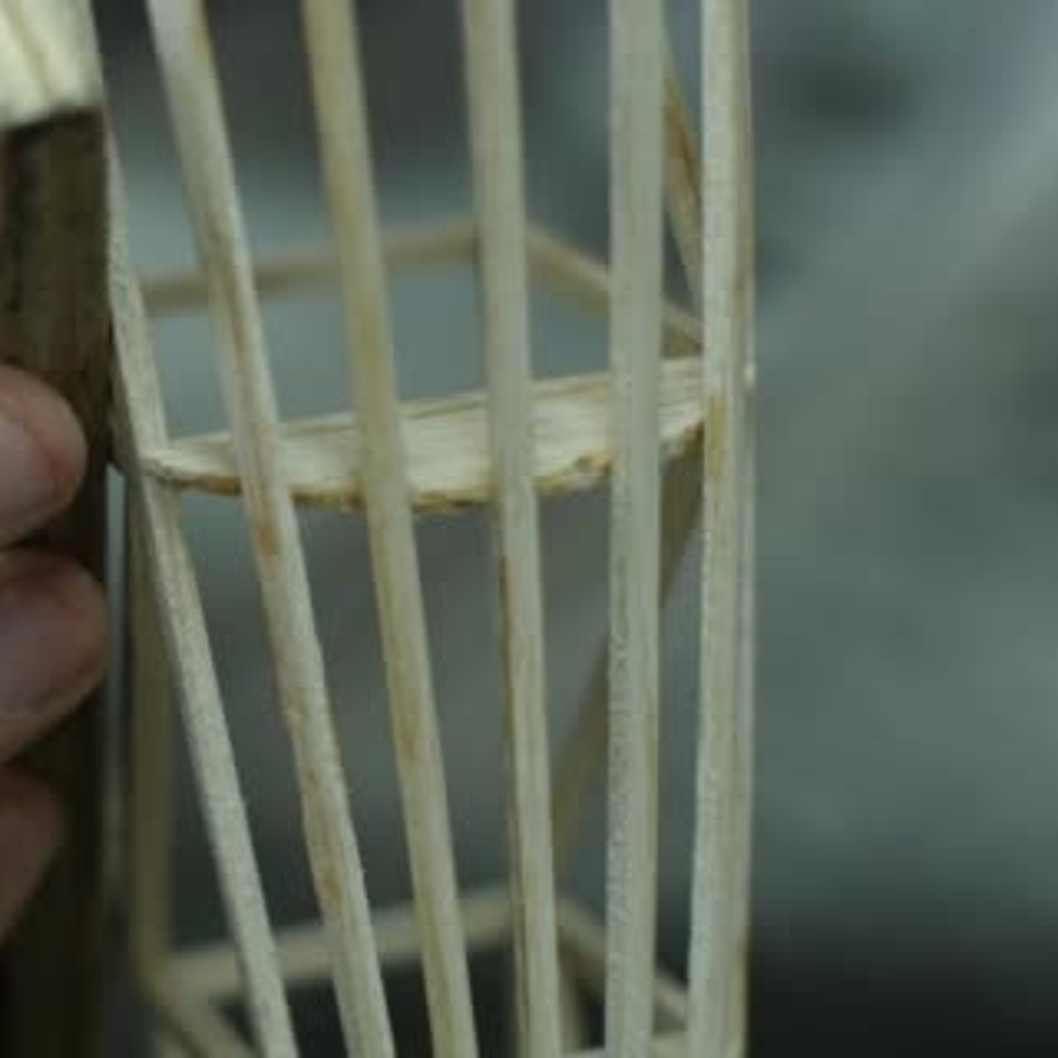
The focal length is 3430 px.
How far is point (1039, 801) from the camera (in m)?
0.418
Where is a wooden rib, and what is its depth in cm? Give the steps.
Pixel: (451, 447)
Edge pixels: (153, 474), (702, 408)
Size in pixels = √((702 − 153)² + (474 − 408)²) = 553 px
Real size ≈ 4.6 cm
Depth = focal length × real size / size in pixels = 3430 × 4.6 / 553 = 28.5 cm
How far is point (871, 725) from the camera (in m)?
0.427
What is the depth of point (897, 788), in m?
0.422
